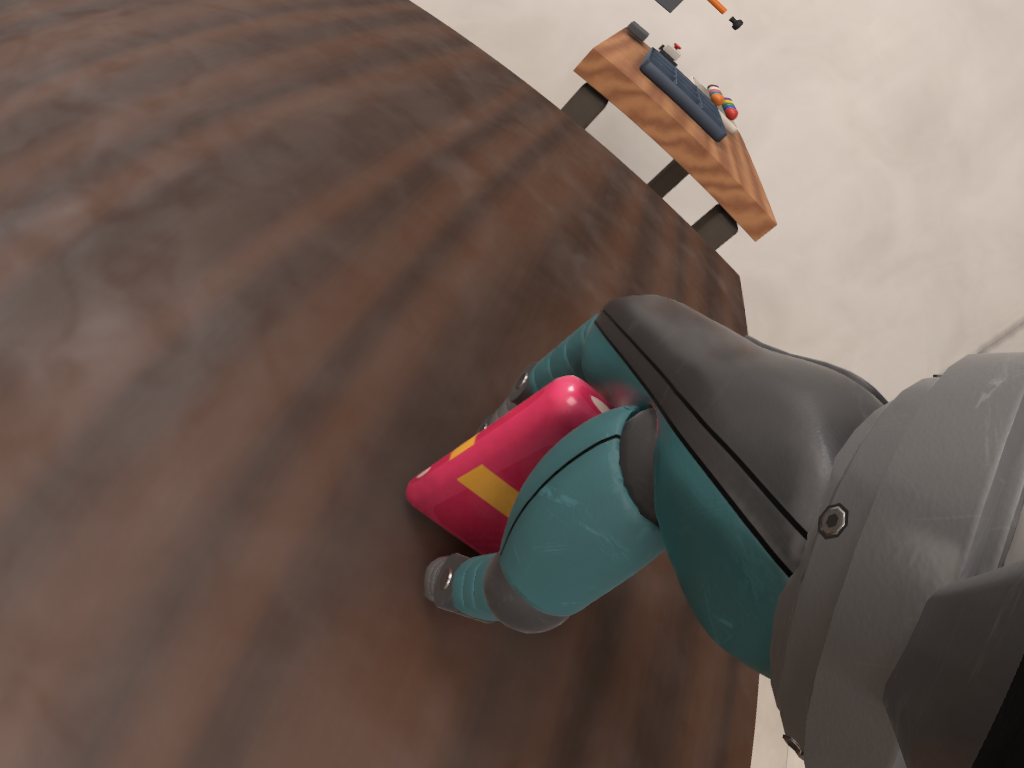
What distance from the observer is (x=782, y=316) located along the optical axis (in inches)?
80.89

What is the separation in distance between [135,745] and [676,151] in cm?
85.6

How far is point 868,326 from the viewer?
193.8 centimetres

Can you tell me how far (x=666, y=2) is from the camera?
935 millimetres

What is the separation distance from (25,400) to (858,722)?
199 mm

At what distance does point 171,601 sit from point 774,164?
6.745 feet

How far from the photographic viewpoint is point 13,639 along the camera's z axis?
0.083 meters

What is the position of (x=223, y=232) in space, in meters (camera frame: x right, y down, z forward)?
(-0.118, -0.062, 0.188)

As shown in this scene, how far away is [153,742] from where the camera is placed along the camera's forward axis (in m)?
0.094

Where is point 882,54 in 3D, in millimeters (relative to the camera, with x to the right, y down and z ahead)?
(1265, -1125, 1240)

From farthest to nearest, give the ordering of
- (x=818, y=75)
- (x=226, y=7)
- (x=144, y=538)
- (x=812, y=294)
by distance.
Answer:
1. (x=812, y=294)
2. (x=818, y=75)
3. (x=226, y=7)
4. (x=144, y=538)

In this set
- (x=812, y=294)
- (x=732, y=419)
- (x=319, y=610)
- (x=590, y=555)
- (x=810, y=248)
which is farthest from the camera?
(x=812, y=294)

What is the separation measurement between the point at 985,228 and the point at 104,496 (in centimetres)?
251.5

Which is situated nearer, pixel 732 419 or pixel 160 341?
pixel 732 419

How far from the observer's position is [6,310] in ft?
0.385

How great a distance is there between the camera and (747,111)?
1562mm

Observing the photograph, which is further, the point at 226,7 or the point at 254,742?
the point at 226,7

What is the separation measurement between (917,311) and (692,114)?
5.838ft

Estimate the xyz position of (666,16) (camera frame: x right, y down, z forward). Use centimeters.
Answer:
(51.9, -123.5, 142.5)

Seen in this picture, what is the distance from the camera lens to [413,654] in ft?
0.504

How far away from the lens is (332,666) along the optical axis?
13.7cm

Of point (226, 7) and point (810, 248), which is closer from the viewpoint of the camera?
point (226, 7)

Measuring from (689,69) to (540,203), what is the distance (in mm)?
1630
